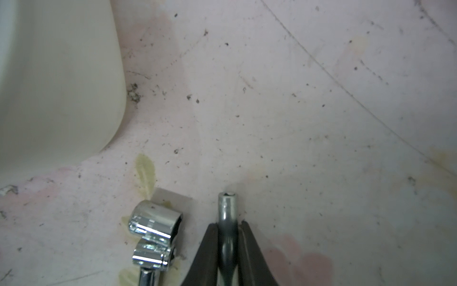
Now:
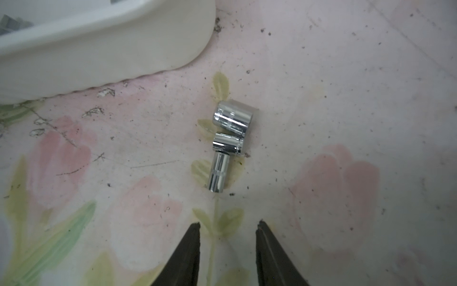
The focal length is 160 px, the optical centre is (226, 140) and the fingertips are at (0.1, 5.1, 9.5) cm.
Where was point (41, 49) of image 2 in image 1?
out of view
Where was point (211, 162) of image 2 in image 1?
[138, 275]
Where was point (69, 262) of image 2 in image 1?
out of view
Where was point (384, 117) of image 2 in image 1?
[334, 197]
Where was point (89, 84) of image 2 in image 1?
out of view
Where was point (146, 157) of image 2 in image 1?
[63, 270]
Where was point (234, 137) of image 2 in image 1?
[158, 249]
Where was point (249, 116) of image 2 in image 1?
[173, 221]
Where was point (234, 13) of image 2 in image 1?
[154, 76]
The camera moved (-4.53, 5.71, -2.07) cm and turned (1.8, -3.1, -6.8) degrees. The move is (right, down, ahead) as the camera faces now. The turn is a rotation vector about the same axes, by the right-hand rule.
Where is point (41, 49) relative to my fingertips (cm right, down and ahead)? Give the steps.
Same point in image 1: out of view, so can't triangulate
Depth ≈ 8.1 cm
Right of the camera ≈ -9.4 cm
Down from the camera ≈ -4.2 cm
From the fingertips = (right, down, depth) − fingertips = (-9.4, -4.2, 8.1) − (0.1, 5.1, 9.5) = (-9.5, -9.3, -1.4) cm
Between the fingers? no
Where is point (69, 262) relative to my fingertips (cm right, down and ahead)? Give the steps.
Same point in image 1: out of view, so can't triangulate
Depth ≈ 12.6 cm
Right of the camera ≈ -12.4 cm
Down from the camera ≈ 9.0 cm
From the fingertips = (right, down, depth) − fingertips = (-12.4, 9.0, 12.6) − (0.1, 5.1, 9.5) = (-12.5, 3.9, 3.1) cm
Between the fingers? no
